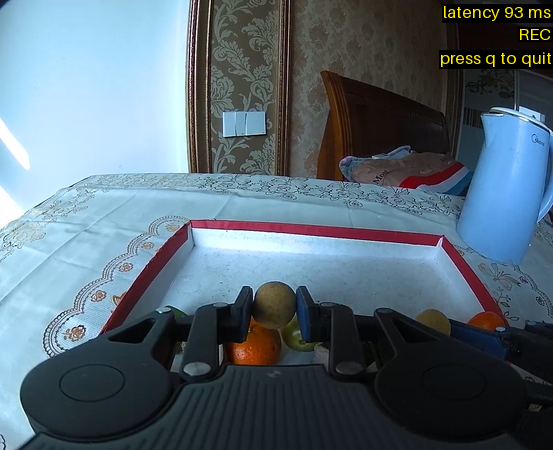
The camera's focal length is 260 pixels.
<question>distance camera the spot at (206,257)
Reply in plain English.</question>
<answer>Depth: 28 centimeters.</answer>
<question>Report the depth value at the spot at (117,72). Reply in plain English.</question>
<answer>The camera is 59 centimeters from the spot at (117,72).</answer>
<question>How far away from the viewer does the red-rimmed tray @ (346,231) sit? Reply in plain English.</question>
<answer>I'd say 29 centimeters.</answer>
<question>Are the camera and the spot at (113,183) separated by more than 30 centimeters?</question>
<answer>yes</answer>
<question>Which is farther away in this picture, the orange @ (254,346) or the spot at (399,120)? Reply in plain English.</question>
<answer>The spot at (399,120) lies farther out.</answer>
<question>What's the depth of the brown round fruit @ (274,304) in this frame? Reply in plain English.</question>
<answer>Approximately 13 centimeters.</answer>
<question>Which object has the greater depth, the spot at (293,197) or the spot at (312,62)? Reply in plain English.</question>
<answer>The more distant is the spot at (312,62).</answer>
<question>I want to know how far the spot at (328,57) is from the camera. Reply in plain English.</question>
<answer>Looks like 103 centimeters.</answer>
